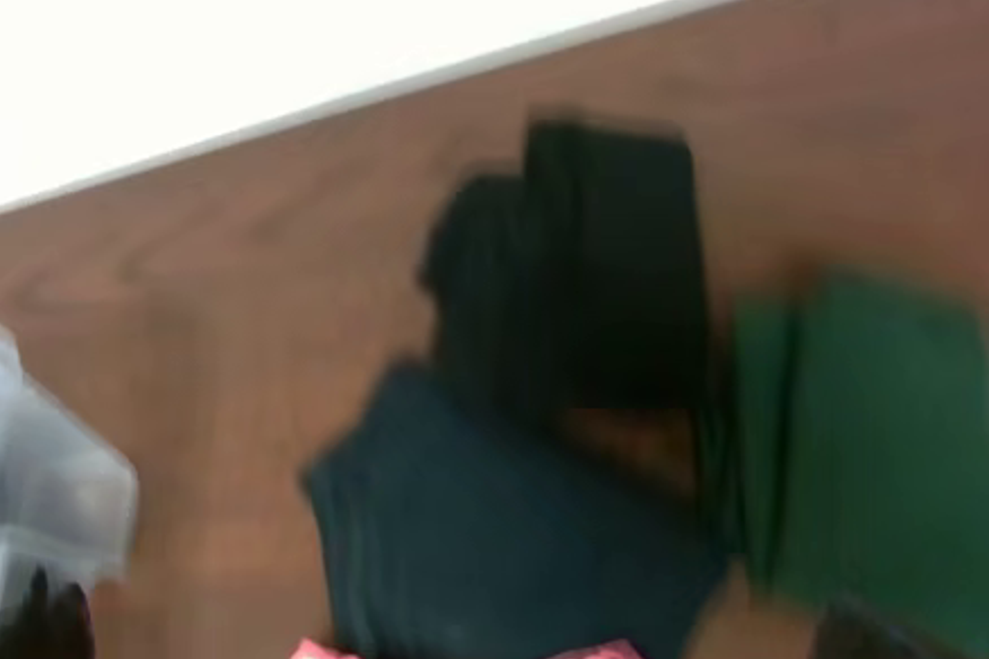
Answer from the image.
Prompt: Keeping the dark green garment at (899,396) where it is, which way must the black garment at (509,560) be moved to reach it, right or left?
Response: right

Prompt: Which direction on screen, down or up, brings the black garment at (509,560) to the dark green garment at (899,396)?
Response: up

